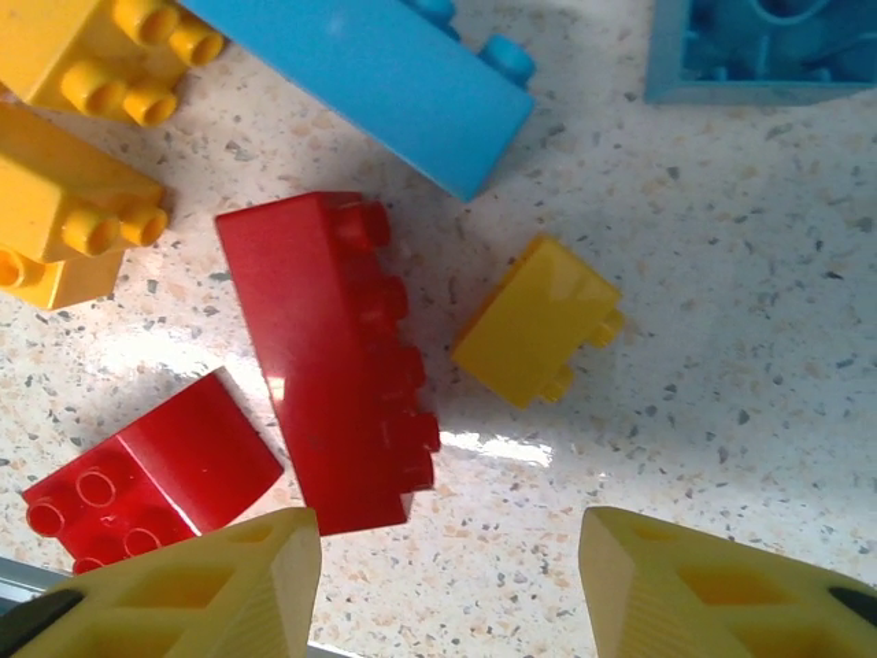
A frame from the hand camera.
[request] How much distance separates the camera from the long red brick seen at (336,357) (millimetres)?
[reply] The long red brick seen at (336,357) is at a depth of 97 millimetres.
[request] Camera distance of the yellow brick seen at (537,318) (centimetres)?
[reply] The distance from the camera to the yellow brick seen at (537,318) is 10.7 centimetres.
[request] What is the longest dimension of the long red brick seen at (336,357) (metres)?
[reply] In real life, the long red brick seen at (336,357) is about 0.066 metres long.
